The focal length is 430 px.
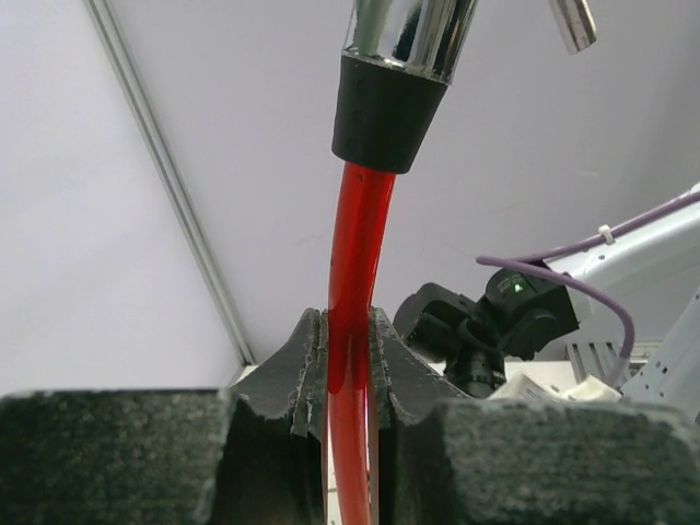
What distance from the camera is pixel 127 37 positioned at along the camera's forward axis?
0.756 m

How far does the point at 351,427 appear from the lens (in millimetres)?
130

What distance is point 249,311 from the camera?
100.5 cm

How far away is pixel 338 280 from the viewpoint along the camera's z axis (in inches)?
4.64

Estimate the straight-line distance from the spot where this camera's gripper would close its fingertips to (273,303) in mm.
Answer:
846

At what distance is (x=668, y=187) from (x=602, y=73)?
208mm

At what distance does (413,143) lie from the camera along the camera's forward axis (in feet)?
0.330

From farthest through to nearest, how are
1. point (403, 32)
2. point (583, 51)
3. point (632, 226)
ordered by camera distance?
point (583, 51) > point (632, 226) > point (403, 32)

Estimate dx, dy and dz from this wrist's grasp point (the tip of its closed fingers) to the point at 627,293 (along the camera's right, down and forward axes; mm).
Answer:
(263, 8, 254)

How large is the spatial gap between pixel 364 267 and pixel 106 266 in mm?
744

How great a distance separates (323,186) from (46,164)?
0.439 m

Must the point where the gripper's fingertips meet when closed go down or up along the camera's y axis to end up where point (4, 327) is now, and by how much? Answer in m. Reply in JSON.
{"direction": "down", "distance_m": 0.064}

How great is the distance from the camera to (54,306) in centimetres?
63.6

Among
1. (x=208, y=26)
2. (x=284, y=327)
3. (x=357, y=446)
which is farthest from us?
(x=284, y=327)

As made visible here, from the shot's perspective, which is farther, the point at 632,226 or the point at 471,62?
the point at 471,62

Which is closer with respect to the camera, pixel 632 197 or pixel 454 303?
pixel 454 303

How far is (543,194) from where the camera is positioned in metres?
0.704

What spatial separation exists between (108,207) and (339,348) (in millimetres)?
755

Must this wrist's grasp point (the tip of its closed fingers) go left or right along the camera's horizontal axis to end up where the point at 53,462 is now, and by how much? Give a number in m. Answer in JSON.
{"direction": "left", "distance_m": 0.022}

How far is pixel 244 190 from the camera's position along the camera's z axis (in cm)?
84.9

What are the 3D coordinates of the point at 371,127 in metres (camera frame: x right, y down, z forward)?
(0.005, -0.031, 0.096)

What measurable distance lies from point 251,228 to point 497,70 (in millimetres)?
539

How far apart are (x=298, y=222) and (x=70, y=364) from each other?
45.2 cm

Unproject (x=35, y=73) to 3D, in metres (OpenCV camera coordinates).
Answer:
(-0.472, -0.289, 0.635)

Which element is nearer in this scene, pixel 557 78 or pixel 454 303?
pixel 454 303

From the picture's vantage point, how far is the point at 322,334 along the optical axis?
11.9cm

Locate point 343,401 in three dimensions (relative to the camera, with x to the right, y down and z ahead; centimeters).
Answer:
(-0.2, 4.1, 13.0)
